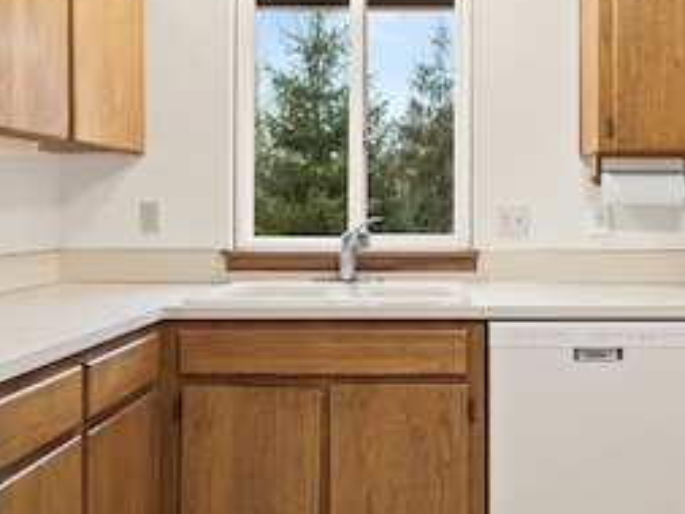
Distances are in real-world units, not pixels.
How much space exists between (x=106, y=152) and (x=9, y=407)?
1.62 meters

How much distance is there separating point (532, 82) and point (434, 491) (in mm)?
1481

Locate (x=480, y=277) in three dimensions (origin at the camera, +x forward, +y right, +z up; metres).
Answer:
(3.04, 0.50, -0.07)

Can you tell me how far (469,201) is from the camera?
3077 millimetres

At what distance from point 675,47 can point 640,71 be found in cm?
13

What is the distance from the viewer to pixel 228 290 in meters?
2.83

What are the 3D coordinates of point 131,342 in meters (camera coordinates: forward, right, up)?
(2.26, -0.53, -0.22)

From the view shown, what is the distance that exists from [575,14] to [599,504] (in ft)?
5.50

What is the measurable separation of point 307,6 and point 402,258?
101 cm

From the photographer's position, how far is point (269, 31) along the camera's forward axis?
3225 millimetres

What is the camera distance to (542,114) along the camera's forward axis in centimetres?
301

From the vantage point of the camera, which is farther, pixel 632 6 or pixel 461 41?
pixel 461 41

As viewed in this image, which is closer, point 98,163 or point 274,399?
point 274,399

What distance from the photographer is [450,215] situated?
3147 mm

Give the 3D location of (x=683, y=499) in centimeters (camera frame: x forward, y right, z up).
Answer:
(234, 96, -68)

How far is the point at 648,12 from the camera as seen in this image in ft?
8.46

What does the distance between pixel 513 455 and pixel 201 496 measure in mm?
875

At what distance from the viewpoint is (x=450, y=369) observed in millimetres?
2389

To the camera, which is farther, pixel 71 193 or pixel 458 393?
pixel 71 193

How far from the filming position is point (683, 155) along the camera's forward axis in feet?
9.05

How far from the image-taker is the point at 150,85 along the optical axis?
316cm
